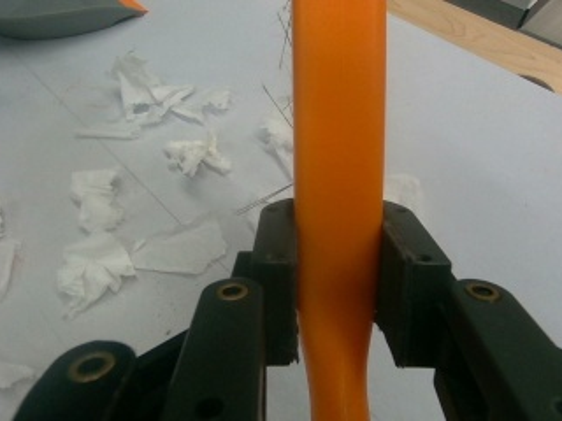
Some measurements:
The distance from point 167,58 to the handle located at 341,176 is 32 cm.
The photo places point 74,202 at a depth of 26 cm.
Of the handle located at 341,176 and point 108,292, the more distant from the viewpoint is point 108,292.
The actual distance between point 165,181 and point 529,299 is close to 24 cm.
